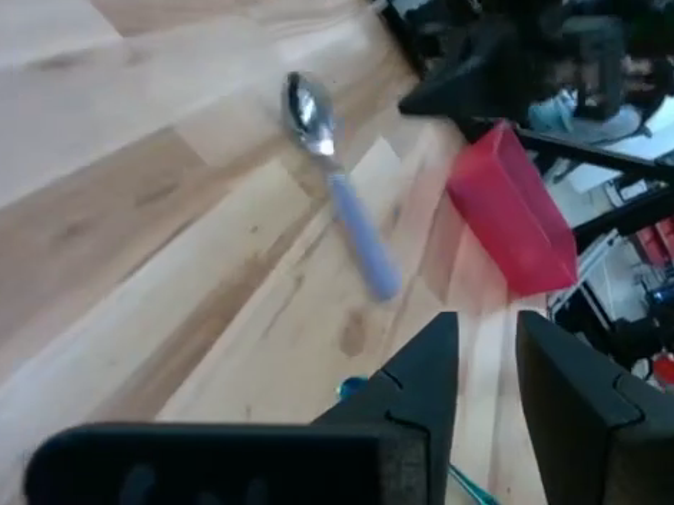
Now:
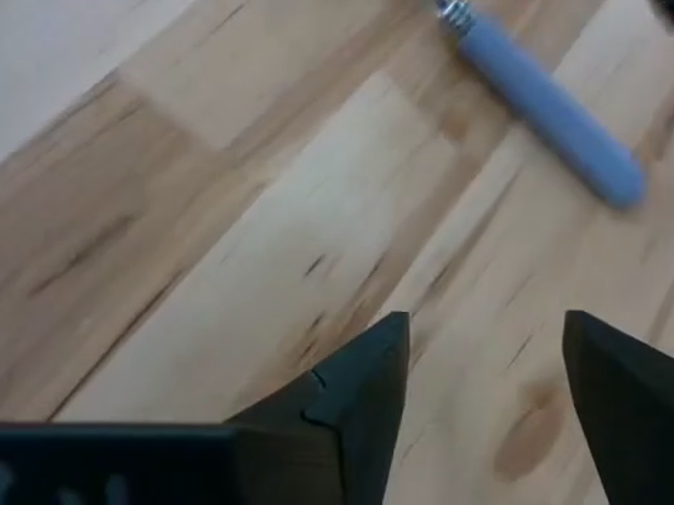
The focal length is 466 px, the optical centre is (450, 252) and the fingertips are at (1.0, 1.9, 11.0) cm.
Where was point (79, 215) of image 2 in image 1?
[152, 178]
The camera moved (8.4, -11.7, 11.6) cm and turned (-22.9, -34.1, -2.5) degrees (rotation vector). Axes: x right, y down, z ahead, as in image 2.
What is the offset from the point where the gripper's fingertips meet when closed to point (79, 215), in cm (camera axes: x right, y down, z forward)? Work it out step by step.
Match in image 1: (152, 178)
Lens distortion: small
Corrected for the turn = (152, 178) rotated by (22.9, 34.1, 2.5) degrees = (455, -17)
Disparity in x = 455 − 79 = 376 px
Pixels from centre = 455 − 450 = 5 px
Depth = (focal length × move right − pixels from centre × move ahead) / disparity = (466 × 8.4 − 5 × 11.6) / 376 = (3914.4 − 58) / 376 = 3856.4 / 376 = 10.3 cm
Right of the camera ≈ -8.4 cm
Down from the camera ≈ -0.8 cm
Offset = (right, down, depth) − fingertips = (-8.4, -0.8, 10.3) − (1.0, 1.9, 11.0) = (-9.4, -2.7, -0.7) cm
Between the fingers? no
